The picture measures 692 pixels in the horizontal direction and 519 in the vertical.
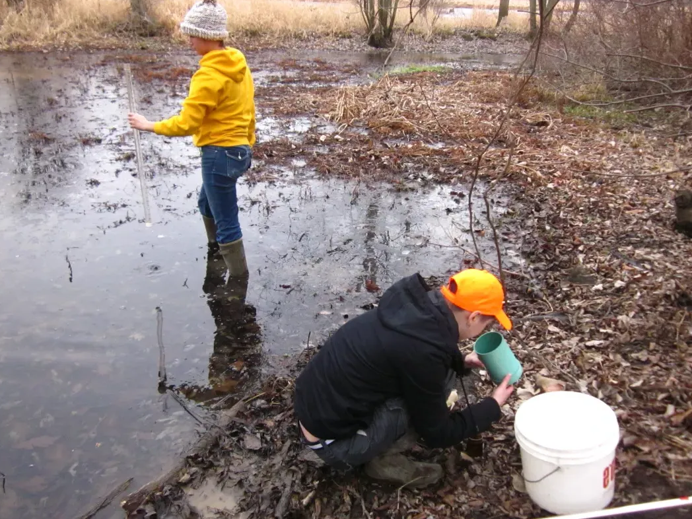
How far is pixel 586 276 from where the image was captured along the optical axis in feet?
16.3

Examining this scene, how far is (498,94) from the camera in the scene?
12.8 meters

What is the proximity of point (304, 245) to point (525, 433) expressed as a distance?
152 inches

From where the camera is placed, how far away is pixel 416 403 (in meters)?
2.68

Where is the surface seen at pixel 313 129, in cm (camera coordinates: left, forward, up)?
(58, 1012, 235)

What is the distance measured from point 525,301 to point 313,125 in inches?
264

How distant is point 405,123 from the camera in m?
10.1

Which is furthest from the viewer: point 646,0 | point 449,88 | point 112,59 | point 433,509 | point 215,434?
point 112,59

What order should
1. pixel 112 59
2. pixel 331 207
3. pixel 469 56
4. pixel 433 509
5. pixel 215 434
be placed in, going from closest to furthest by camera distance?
pixel 433 509 < pixel 215 434 < pixel 331 207 < pixel 112 59 < pixel 469 56

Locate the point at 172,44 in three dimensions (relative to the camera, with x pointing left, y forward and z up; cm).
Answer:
(667, 2144, 827)

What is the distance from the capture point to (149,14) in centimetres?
2273

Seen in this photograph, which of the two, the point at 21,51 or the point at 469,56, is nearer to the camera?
the point at 21,51

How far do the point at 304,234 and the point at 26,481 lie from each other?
373 centimetres

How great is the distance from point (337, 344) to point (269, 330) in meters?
2.06

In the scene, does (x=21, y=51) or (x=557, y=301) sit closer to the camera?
(x=557, y=301)

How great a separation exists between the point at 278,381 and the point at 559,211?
4209mm

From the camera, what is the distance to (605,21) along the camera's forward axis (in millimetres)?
11868

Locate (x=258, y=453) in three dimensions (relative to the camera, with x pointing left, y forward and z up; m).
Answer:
(0.54, 3.46, -1.21)

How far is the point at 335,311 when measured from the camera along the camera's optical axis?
16.3 feet

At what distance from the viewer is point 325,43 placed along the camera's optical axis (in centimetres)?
2380

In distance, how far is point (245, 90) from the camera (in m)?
4.77

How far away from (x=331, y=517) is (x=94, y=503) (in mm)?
1369

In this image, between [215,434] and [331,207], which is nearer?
[215,434]
